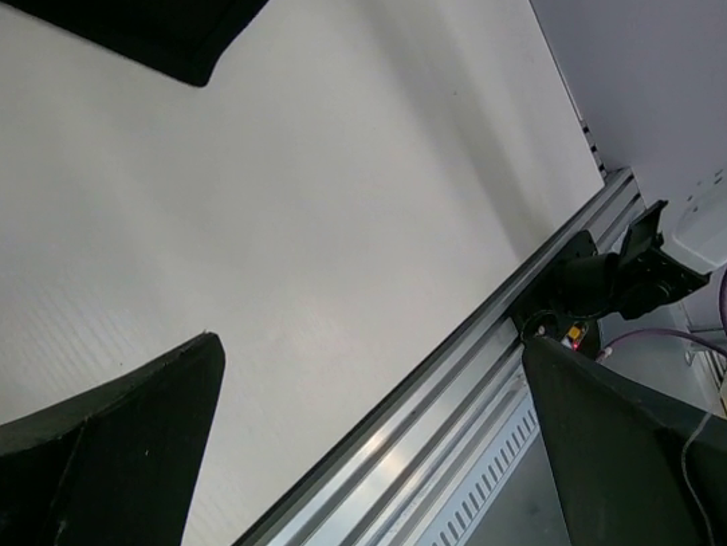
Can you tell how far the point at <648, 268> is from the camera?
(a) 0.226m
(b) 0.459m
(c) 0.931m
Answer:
(b) 0.459m
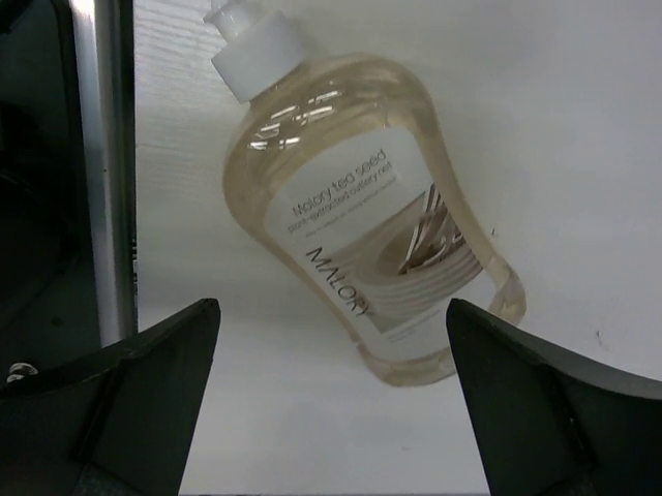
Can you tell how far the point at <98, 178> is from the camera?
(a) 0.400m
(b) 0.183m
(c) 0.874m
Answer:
(b) 0.183m
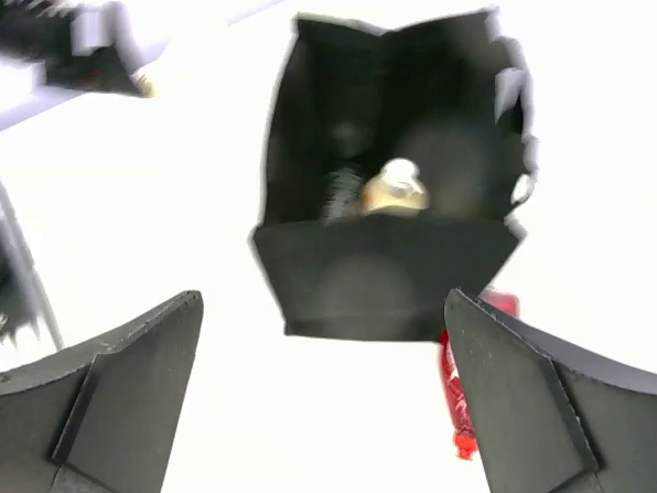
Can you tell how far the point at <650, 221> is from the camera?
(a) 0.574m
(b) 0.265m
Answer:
(a) 0.574m
